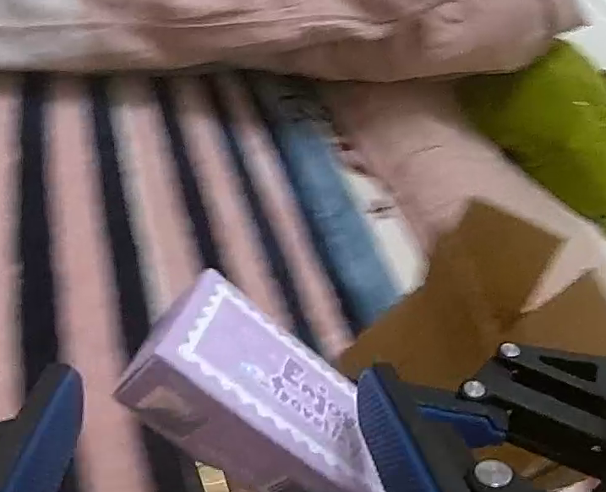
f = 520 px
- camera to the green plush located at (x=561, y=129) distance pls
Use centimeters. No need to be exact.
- Approx. 68 centimeters.
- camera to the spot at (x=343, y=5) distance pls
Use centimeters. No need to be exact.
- Approx. 51 centimeters.
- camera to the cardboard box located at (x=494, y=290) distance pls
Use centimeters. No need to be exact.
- Approx. 39 centimeters.
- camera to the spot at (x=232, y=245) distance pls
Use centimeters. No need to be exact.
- Approx. 42 centimeters.
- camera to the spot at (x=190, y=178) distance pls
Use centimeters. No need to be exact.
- Approx. 45 centimeters.
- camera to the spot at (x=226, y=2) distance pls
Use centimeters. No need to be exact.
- Approx. 45 centimeters.
